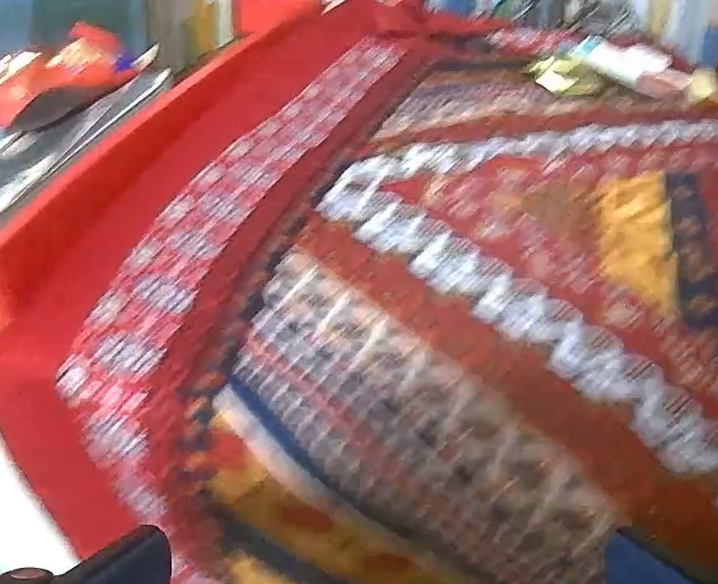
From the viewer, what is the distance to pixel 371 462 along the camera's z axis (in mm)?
250

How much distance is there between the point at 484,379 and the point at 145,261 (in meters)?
0.168

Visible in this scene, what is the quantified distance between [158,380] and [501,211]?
8.67 inches

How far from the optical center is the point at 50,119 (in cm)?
39.7

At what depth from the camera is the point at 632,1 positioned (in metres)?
0.681

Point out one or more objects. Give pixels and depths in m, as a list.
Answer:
- red snack wrapper [56, 73]: 0.412 m

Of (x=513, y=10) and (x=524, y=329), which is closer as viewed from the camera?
(x=524, y=329)

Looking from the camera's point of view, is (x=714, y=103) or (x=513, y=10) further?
(x=513, y=10)

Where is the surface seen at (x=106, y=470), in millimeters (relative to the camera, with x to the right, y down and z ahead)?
(-117, 79, 284)

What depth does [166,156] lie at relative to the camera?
15.49 inches

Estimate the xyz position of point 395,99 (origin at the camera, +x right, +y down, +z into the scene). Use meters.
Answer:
(0.028, -0.155, 0.523)

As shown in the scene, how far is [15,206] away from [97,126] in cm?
9.4

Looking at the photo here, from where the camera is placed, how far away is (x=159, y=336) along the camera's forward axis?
0.284m

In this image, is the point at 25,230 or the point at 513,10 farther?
the point at 513,10

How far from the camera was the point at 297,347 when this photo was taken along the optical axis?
0.959 ft

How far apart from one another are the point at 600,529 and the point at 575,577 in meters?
0.033

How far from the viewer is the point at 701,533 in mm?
224

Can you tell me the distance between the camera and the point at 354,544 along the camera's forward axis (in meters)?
0.271
